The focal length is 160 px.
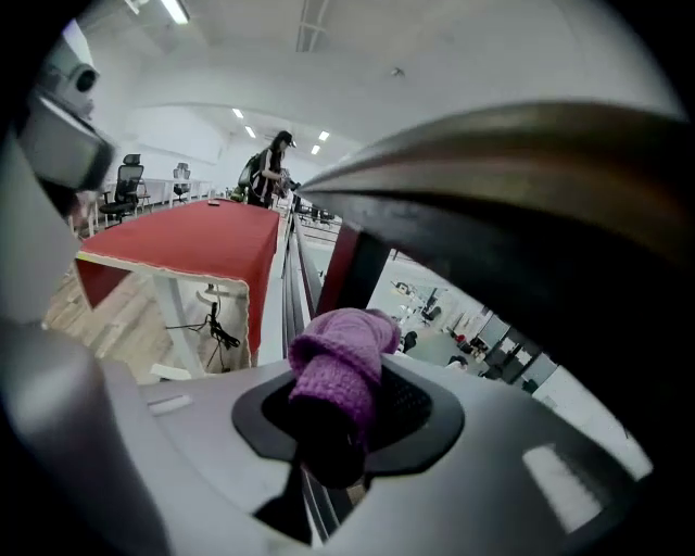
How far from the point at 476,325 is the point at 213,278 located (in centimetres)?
798.3

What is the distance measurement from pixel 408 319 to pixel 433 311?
2866 mm

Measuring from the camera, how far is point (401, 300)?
4880 millimetres

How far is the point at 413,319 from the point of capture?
5426mm

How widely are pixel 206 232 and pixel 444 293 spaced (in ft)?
27.243

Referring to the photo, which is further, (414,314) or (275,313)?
(414,314)

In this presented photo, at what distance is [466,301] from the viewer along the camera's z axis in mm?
6214

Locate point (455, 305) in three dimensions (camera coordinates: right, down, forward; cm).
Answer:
(468.7, 144.4, 658.5)

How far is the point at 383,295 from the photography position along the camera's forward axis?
14.769ft

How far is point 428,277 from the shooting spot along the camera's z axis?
4264 mm

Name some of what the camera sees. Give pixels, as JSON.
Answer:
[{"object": "handrail", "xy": [521, 174]}, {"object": "cloth", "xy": [341, 363]}, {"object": "person", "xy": [266, 168]}]

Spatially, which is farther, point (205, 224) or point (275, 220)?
point (275, 220)

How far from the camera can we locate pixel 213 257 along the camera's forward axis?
1.077 feet

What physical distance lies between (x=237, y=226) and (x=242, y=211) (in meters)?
0.436

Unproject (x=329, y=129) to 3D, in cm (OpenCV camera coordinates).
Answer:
(-37.1, -242.4, 220.9)

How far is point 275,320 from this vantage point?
3.548 ft

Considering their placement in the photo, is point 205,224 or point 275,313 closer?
point 205,224

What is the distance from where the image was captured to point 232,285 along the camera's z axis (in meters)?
0.295
